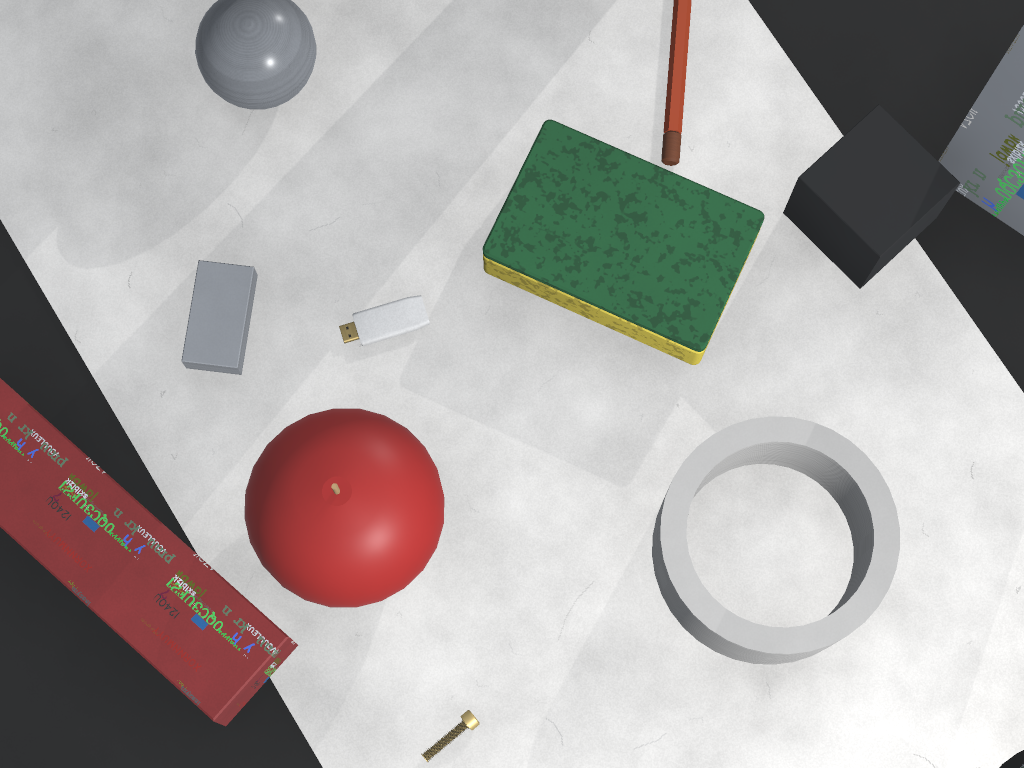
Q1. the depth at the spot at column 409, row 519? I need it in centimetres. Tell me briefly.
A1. Approximately 76.4 cm.

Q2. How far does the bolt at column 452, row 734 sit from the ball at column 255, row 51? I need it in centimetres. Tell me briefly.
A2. It comes to 30.2 cm.

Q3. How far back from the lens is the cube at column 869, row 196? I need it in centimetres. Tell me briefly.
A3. 81.3 cm from the camera.

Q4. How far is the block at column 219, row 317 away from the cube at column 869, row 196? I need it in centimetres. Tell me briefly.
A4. ~28.3 cm

